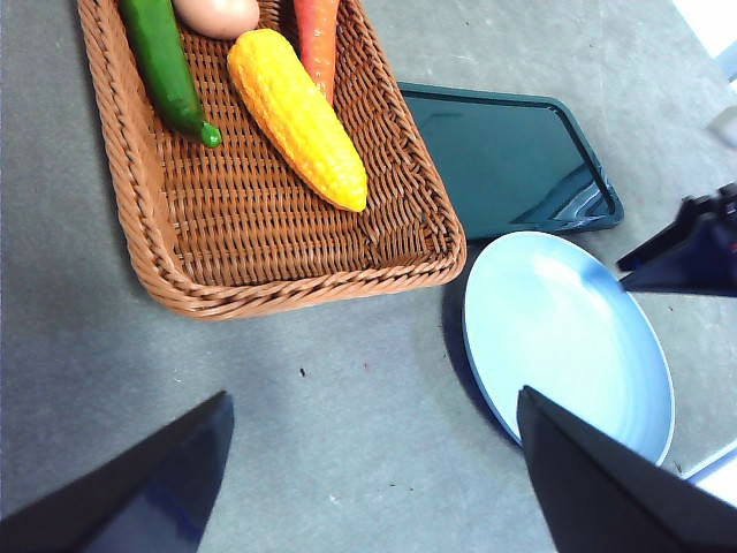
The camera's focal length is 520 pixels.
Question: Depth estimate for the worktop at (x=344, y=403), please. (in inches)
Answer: About 12.4 in.

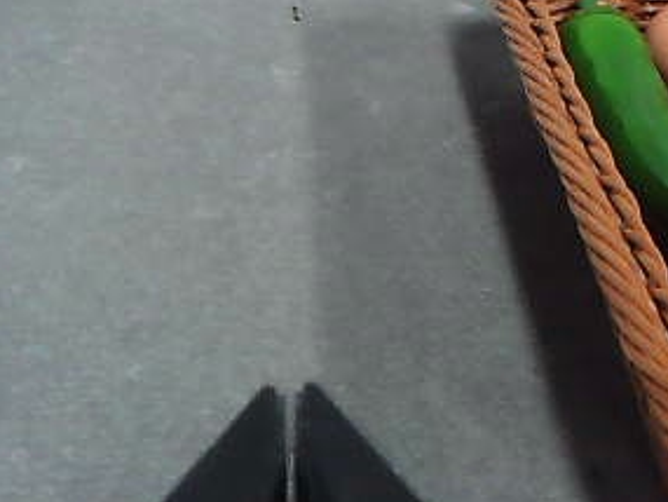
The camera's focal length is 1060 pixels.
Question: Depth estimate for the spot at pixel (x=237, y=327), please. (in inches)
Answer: About 12.0 in.

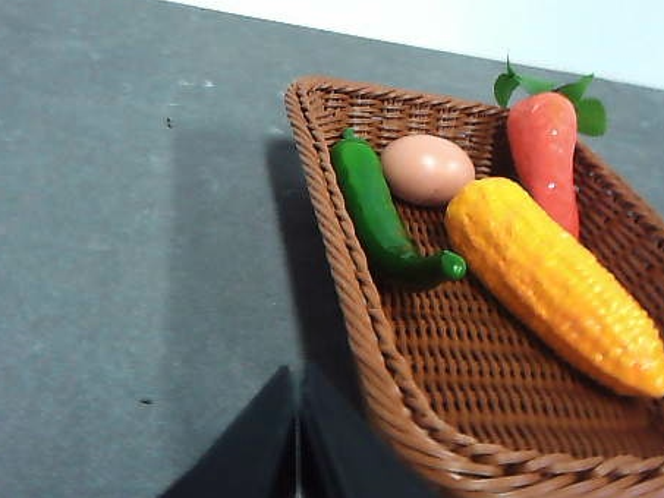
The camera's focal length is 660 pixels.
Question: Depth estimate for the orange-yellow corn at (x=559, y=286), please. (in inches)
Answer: About 12.3 in.

